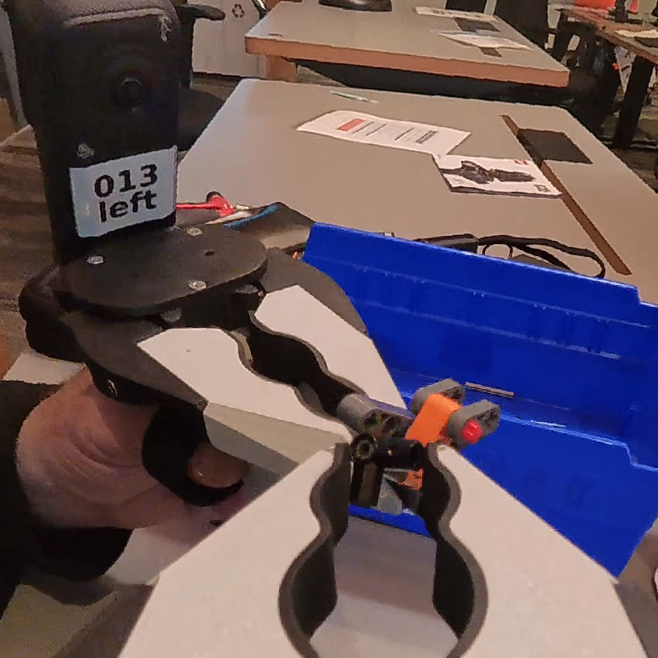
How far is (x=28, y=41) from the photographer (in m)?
0.23

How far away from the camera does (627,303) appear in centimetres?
49.5

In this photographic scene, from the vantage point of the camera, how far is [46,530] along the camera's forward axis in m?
0.32

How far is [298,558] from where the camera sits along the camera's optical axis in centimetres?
9.4

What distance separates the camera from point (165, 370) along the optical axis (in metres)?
0.22

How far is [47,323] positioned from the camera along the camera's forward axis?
556 millimetres

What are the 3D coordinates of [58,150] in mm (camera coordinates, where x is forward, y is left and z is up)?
(250, 84, 50)

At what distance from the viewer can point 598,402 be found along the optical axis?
51.8 cm

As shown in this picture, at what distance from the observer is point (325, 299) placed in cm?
25.6

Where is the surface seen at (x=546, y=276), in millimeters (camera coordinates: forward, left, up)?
(511, -161, 30)

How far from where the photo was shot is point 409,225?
94.6 cm
